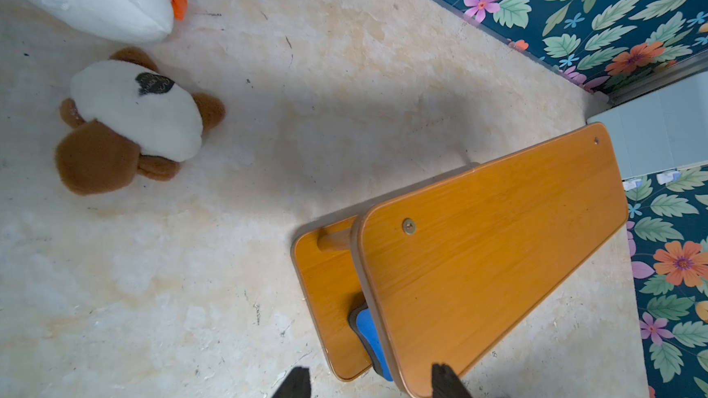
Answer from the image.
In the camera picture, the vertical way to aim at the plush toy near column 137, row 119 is up.
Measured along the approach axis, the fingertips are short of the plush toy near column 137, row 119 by thirteen centimetres.
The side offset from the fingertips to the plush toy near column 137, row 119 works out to sixteen centimetres to the left.
